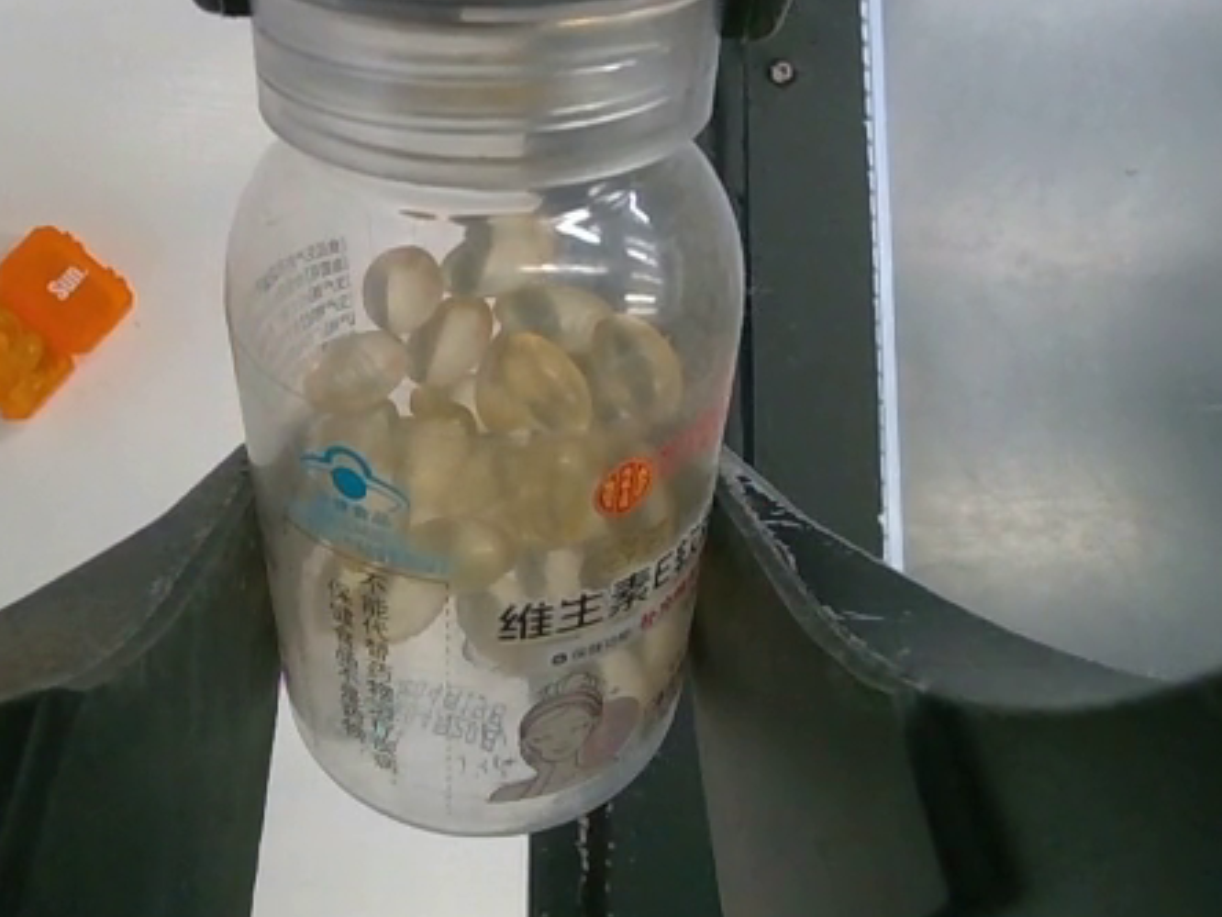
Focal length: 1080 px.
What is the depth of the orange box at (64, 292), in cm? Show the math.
Actual size ≈ 4.0 cm
Edge pixels: (16, 249), (108, 332)
Size in the image = √((108 - 16)² + (332 - 249)²) = 124 px
Depth = focal length × actual size / size in the image = 1080 × 4.0 / 124 = 34.8 cm
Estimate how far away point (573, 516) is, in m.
0.102
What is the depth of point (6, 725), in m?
0.064
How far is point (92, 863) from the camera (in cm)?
7.6
